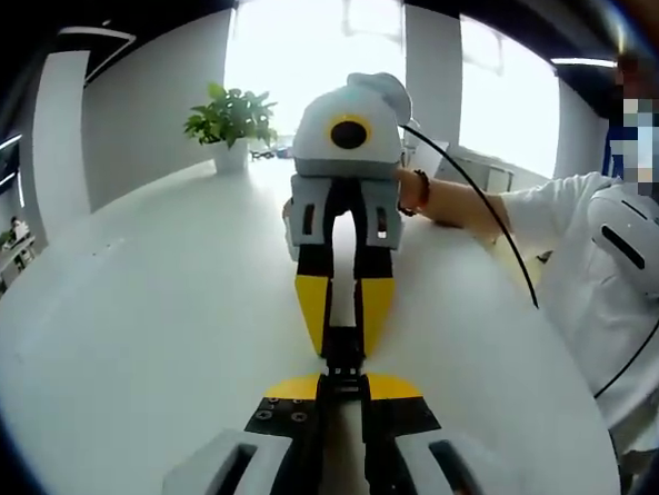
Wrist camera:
### Please compute the straight-line distance between the white table at (137, 319) and the small black plastic buckle at (345, 360). Round it. Use a full sentence.
The distance from the white table at (137, 319) to the small black plastic buckle at (345, 360) is 18 cm.

### Quick one: depth of the small black plastic buckle at (345, 360)? Round it. Use a full sentence.
In camera coordinates, the small black plastic buckle at (345, 360) has a depth of 12 cm.

### Does the white table at (137, 319) appear closer to the camera than the potted plant at (231, 119) in this picture?
Yep.

### What is the Euclidean distance between point (420, 429) and the potted plant at (231, 119)? Round it. Use a full sentence.
Point (420, 429) and the potted plant at (231, 119) sit about 85 cm from each other.

